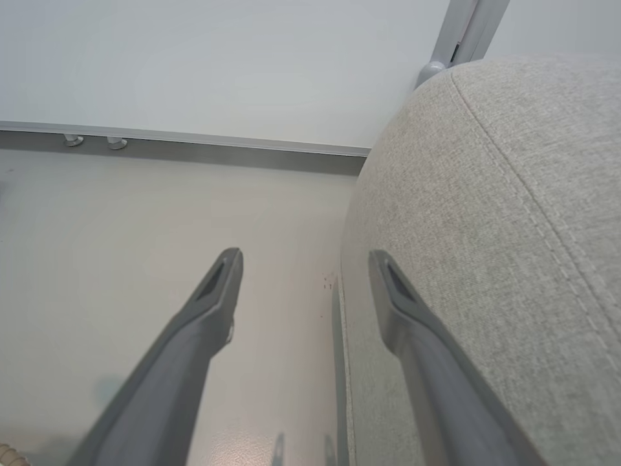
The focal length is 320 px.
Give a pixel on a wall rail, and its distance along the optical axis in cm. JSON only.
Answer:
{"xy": [138, 135], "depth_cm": 60.7}

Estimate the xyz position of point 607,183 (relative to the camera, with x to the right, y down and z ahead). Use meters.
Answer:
(0.120, -0.020, 0.131)

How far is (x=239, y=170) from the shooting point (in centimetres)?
68.0

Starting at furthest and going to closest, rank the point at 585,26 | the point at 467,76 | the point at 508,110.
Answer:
the point at 585,26 > the point at 467,76 > the point at 508,110

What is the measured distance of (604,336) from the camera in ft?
0.321

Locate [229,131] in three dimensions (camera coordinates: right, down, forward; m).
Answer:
(-0.150, -0.189, 0.597)

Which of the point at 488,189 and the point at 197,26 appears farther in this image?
the point at 197,26

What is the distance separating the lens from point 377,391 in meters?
0.191

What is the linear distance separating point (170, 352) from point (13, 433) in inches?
17.45

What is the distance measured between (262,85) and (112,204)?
1.141 feet

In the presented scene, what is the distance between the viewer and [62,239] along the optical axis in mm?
511

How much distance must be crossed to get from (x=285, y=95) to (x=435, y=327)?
0.541 m

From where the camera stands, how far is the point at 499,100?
0.194 meters

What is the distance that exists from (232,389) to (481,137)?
1.209ft

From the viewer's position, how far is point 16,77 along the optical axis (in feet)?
1.728

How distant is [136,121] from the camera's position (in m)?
0.585

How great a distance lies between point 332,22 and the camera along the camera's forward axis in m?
0.471
